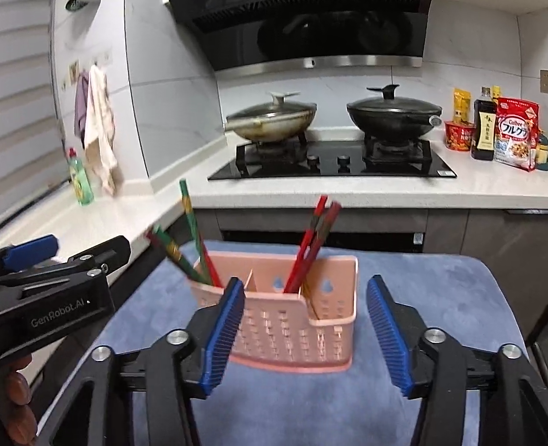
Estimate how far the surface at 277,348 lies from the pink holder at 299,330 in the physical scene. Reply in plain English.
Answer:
Somewhere around 0.049 m.
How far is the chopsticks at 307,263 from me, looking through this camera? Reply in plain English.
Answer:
0.286 m, roughly.
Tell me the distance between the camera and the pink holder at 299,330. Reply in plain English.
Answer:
0.282 m.
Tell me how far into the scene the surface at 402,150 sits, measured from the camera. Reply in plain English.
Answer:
Close to 0.819 m.
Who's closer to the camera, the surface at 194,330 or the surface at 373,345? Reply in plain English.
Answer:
Going with the surface at 194,330.
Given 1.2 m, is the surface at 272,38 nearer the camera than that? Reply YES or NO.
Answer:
YES
